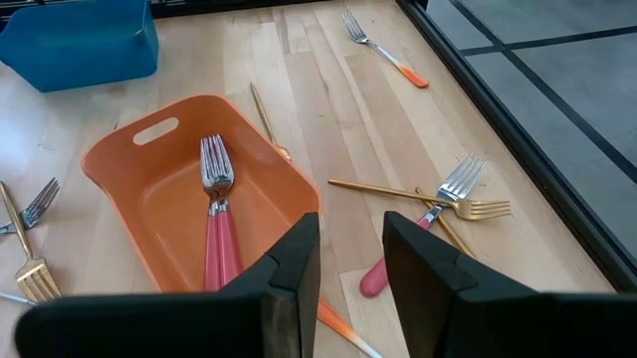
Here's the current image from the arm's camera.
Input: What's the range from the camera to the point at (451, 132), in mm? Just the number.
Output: 414
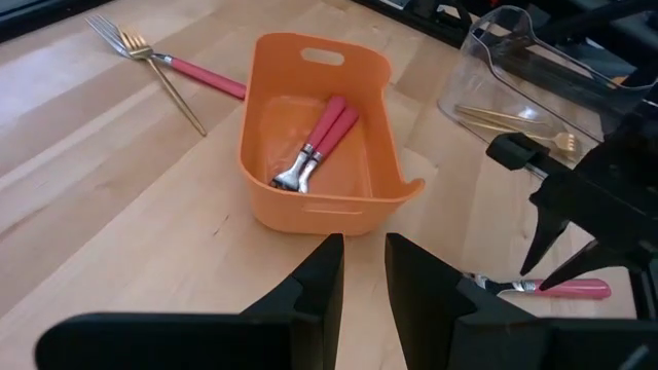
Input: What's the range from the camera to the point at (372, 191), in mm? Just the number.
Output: 339
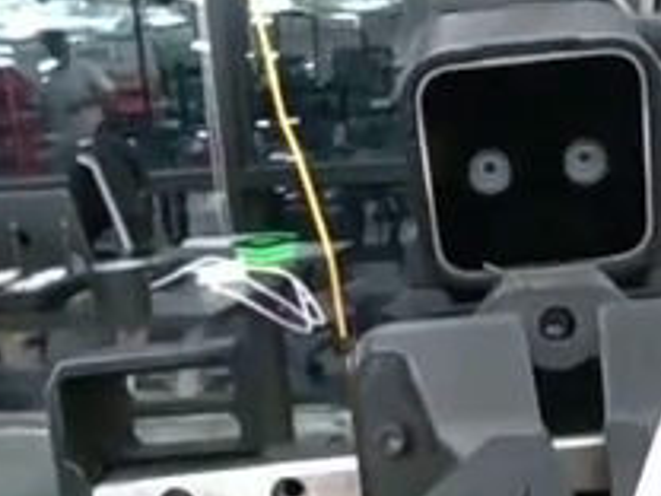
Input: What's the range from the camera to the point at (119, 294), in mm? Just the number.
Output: 2236
